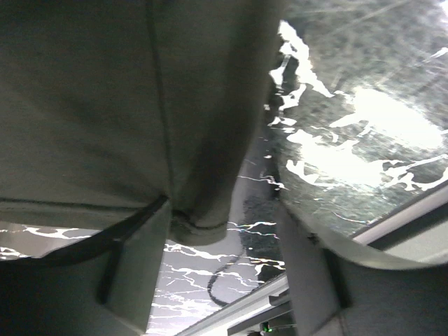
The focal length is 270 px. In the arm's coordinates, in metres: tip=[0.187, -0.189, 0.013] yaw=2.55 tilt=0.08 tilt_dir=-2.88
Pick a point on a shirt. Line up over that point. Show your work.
Shirt: pixel (199, 224)
Where the gripper would land: (221, 205)
Gap right in the image: about -0.012 m
Gap up in the image: about -0.007 m
Image right, in the arm's axes = (cos(yaw), sin(yaw)) = (cos(2.55), sin(2.55)) = (-0.830, 0.558)
Image up, in the arm's axes = (-sin(yaw), cos(yaw)) = (-0.558, -0.830)
Move = gap right * image right + gap up * image up = -0.012 * (-0.830, 0.558) + (-0.007) * (-0.558, -0.830) = (0.014, -0.001) m
Target = tip + move = (0.187, -0.189) + (0.014, -0.001) = (0.201, -0.190) m
Distance to move = sqrt(0.014^2 + (-0.001)^2) = 0.014 m
Lined up before moving (within 0.02 m)? 0.014 < 0.02, so yes
